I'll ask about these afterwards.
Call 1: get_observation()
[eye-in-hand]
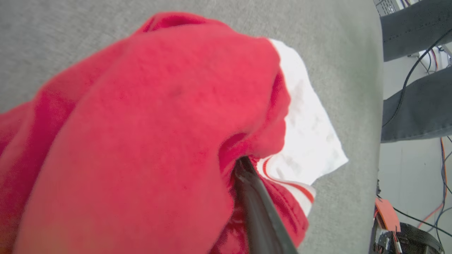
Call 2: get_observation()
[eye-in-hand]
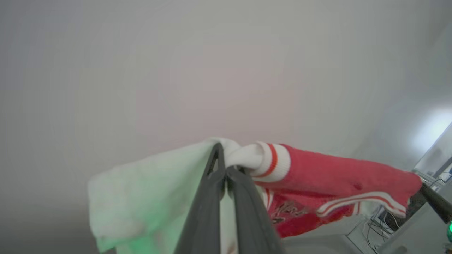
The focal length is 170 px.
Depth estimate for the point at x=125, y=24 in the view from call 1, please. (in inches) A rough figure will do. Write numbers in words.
Four inches
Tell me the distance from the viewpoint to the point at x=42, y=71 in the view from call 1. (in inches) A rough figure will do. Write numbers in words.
Three inches
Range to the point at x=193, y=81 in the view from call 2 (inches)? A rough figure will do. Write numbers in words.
Ten inches
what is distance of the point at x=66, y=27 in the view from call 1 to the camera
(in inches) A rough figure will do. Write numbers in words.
Four inches
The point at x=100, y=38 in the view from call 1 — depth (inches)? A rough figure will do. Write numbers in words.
Four inches
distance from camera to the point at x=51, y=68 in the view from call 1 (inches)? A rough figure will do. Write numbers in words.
Three inches
